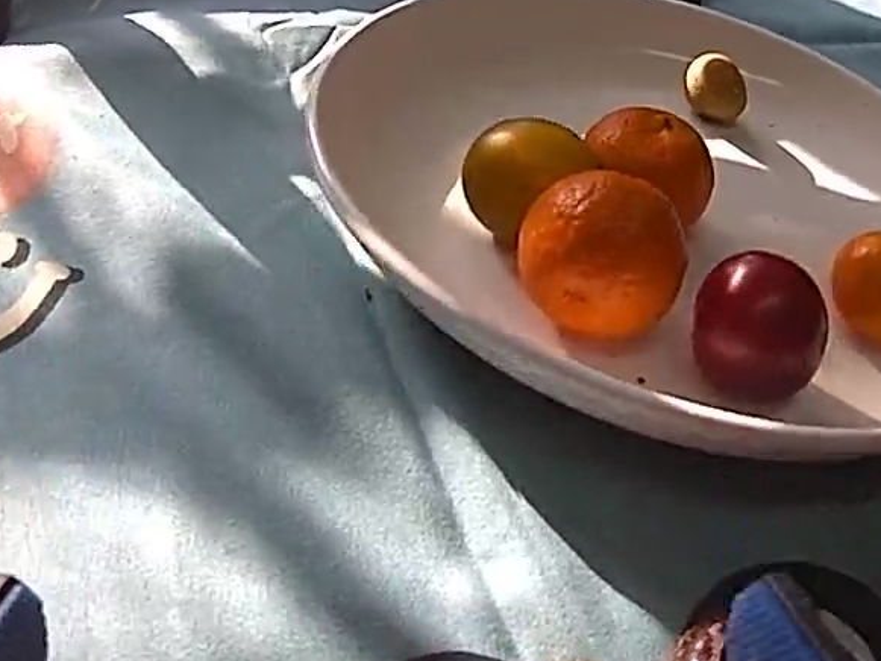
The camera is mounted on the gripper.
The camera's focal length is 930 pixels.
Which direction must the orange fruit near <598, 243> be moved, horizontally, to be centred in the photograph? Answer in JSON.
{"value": "left"}

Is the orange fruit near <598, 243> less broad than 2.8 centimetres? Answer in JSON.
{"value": false}

